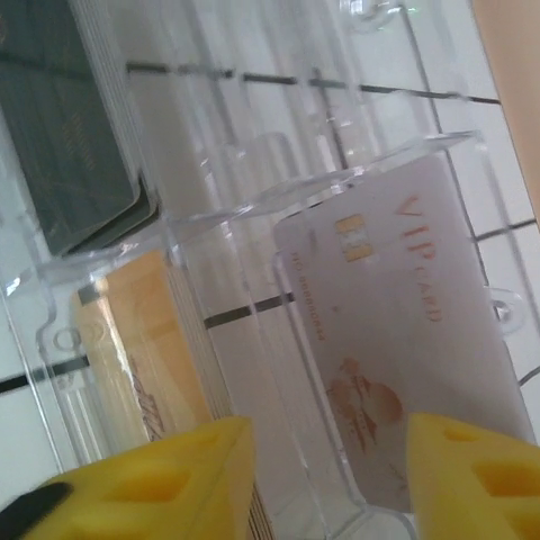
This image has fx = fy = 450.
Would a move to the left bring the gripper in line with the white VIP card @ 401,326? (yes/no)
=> No.
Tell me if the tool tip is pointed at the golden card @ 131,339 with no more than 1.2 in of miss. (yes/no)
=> No.
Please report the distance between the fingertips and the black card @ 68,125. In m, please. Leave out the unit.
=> 0.10
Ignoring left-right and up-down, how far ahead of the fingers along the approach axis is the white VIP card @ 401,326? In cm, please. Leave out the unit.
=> 3
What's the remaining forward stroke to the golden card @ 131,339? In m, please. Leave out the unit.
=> 0.03
